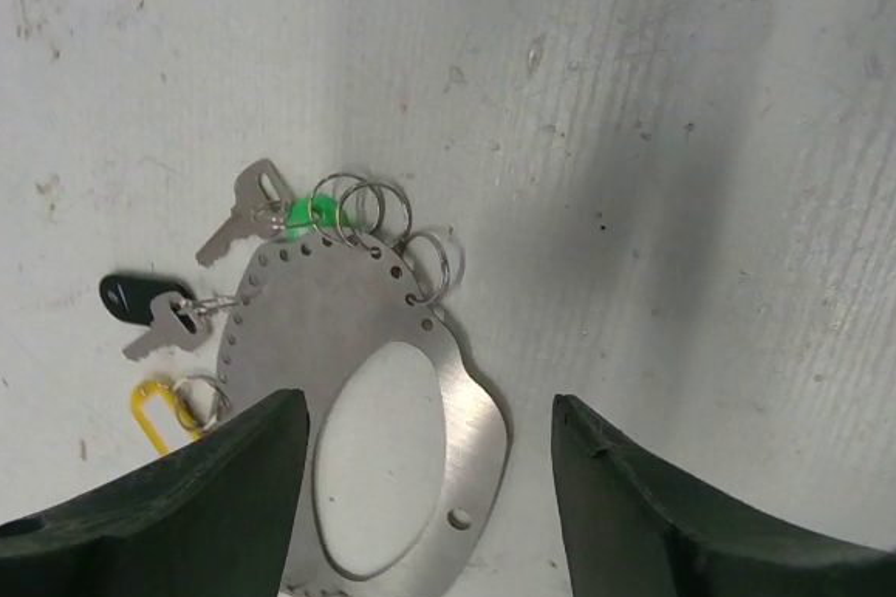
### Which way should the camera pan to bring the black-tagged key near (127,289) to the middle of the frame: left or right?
left

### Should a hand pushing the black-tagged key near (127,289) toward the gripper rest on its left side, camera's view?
yes

